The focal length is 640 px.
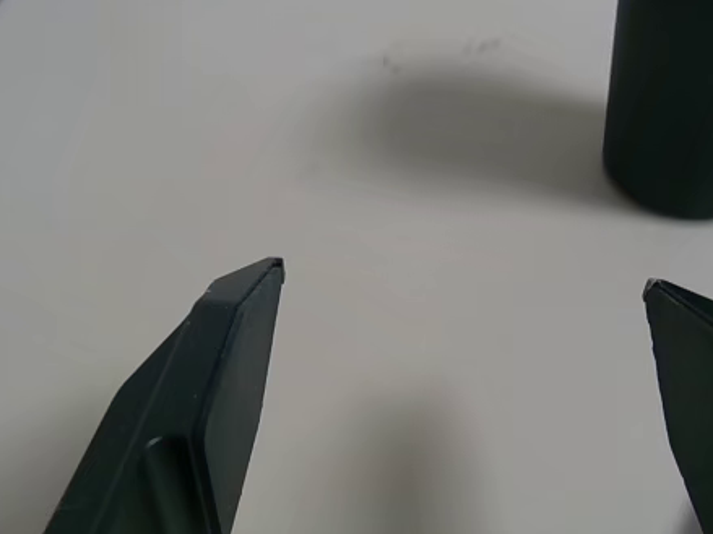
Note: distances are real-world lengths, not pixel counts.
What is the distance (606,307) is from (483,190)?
67mm

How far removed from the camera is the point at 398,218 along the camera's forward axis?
241 millimetres

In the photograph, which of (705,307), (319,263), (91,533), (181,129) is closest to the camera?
(91,533)

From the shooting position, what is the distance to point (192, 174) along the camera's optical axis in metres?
0.277

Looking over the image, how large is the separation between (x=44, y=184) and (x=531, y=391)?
0.746 feet

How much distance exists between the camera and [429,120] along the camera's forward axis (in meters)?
0.275

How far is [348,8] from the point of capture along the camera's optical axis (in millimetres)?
341

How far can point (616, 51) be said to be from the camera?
7.84 inches

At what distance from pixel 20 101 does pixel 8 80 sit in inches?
1.08

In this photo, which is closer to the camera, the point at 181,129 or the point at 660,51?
the point at 660,51

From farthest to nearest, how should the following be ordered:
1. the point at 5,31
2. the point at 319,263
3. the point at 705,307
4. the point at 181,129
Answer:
the point at 5,31 → the point at 181,129 → the point at 319,263 → the point at 705,307

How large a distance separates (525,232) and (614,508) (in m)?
0.099

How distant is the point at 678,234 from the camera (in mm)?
216

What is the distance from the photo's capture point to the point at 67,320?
0.788 ft

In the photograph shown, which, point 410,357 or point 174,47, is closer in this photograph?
point 410,357

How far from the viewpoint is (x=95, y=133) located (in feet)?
1.009

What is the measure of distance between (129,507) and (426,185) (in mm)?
192

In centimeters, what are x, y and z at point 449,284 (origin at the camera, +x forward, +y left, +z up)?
(21.9, -3.2, -0.6)

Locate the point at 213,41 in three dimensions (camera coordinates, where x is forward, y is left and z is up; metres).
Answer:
(0.343, 0.075, 0.120)

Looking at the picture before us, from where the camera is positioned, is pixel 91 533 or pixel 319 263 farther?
pixel 319 263

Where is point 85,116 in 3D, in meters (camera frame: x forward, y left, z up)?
(0.318, 0.130, 0.073)

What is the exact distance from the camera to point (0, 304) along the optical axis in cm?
25.1

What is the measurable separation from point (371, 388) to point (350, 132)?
12.4cm
